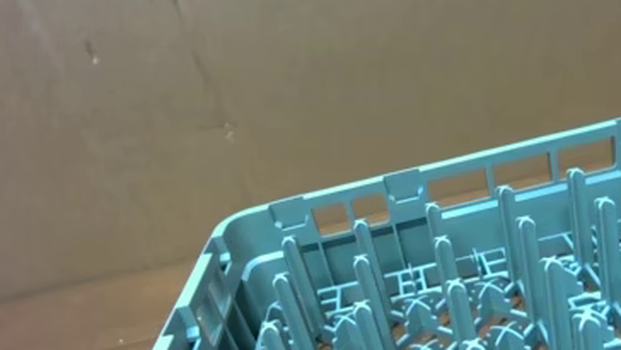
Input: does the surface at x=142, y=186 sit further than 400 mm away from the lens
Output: Yes.
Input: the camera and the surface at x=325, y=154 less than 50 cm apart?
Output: No.
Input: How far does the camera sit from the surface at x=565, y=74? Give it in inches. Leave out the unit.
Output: 21.6
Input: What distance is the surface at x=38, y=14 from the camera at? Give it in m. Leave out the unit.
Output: 0.590
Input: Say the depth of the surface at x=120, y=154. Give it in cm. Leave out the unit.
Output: 63.2
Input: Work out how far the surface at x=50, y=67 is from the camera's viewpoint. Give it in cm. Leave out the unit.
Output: 60.7
